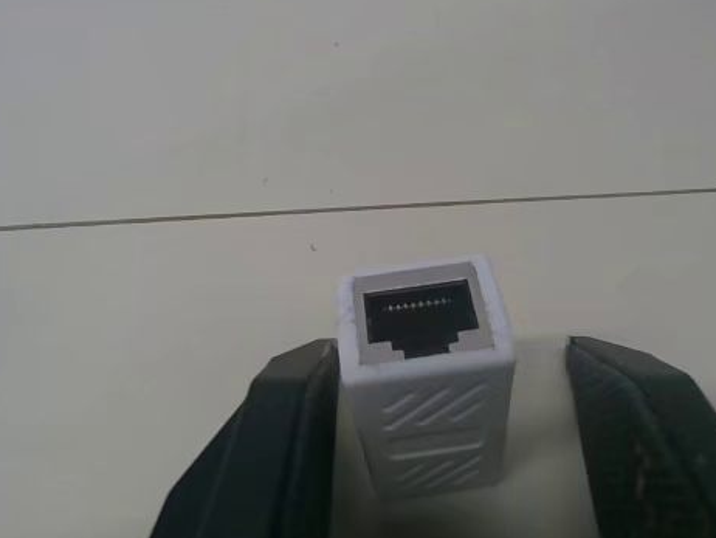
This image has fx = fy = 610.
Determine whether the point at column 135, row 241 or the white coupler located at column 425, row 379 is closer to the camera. the white coupler located at column 425, row 379
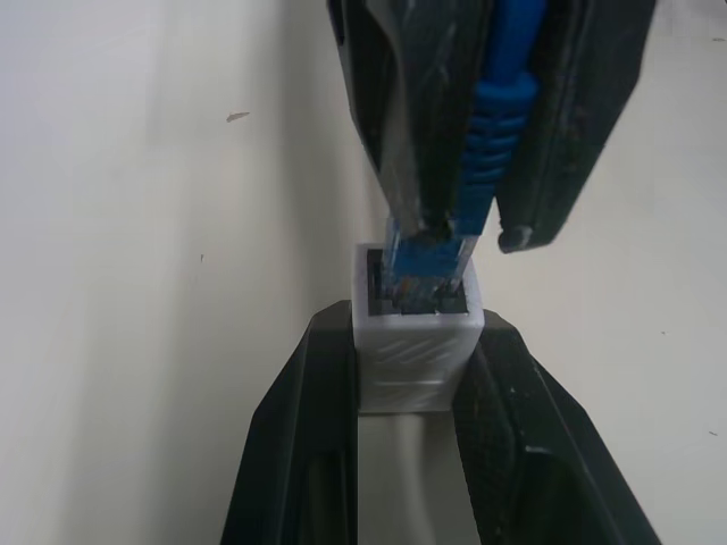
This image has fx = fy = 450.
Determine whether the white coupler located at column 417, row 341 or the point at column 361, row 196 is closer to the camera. the white coupler located at column 417, row 341
